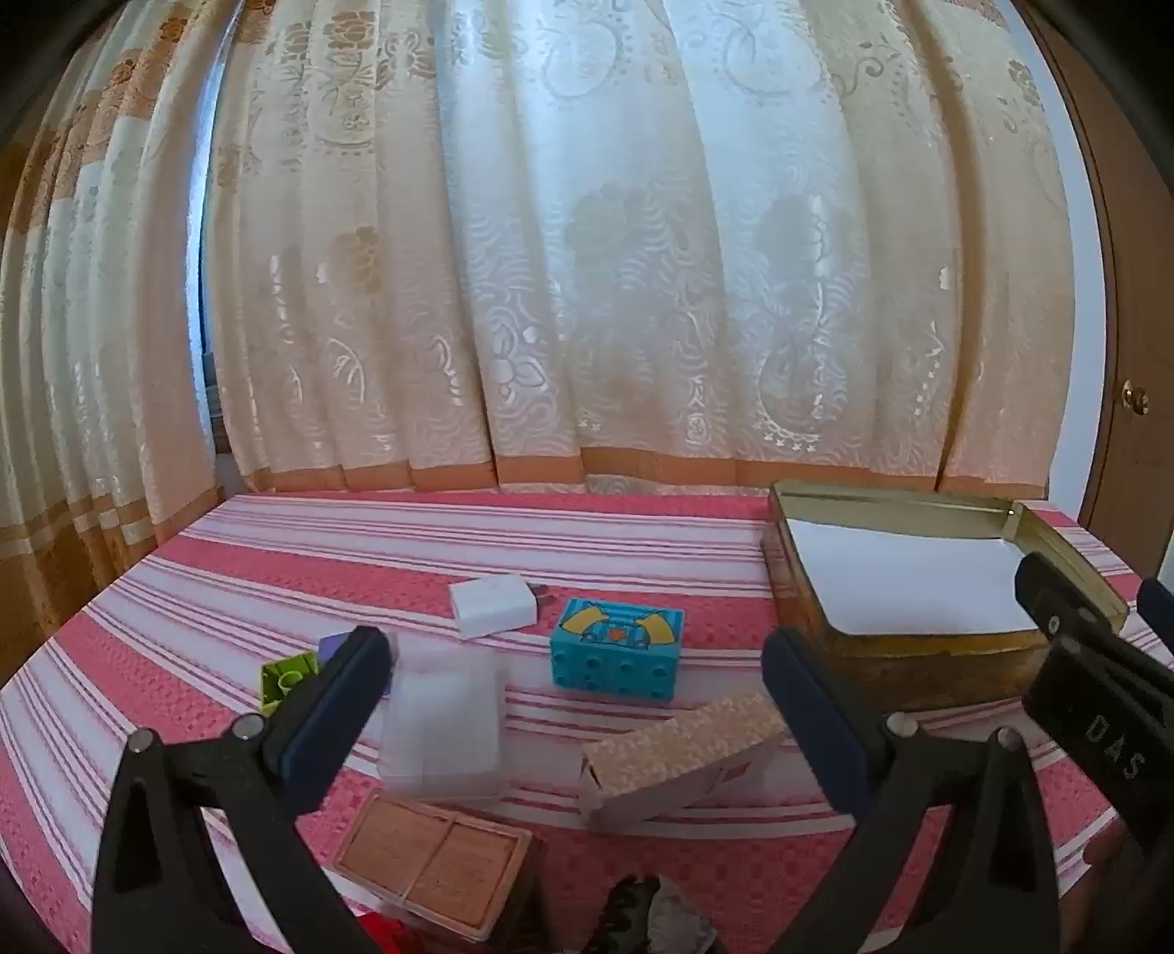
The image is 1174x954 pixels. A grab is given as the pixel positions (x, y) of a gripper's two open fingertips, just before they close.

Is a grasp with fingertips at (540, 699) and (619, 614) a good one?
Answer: Yes

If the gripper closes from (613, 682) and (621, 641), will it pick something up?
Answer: No

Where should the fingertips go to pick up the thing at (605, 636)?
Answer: [[539, 655], [696, 669]]

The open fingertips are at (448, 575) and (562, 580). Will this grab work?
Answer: No

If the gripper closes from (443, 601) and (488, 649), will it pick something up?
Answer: Yes

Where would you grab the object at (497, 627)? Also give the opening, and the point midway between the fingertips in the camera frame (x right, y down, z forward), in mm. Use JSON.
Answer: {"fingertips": [[432, 612], [561, 612]], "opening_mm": 82, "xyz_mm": [-49, 69, 271]}

